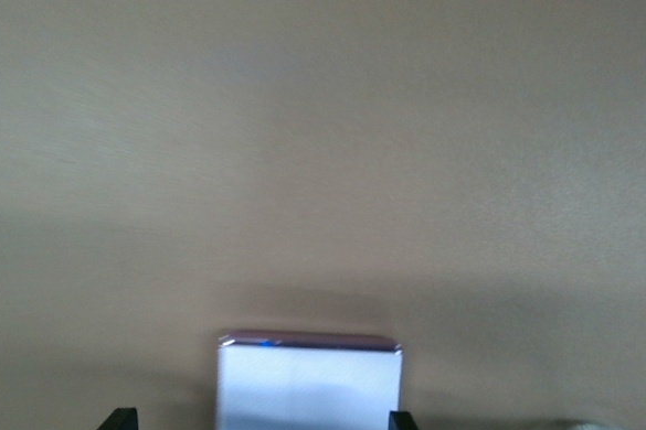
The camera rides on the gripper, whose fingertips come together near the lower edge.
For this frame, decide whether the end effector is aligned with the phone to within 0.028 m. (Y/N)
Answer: Y
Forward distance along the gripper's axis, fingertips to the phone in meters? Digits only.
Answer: 0.015
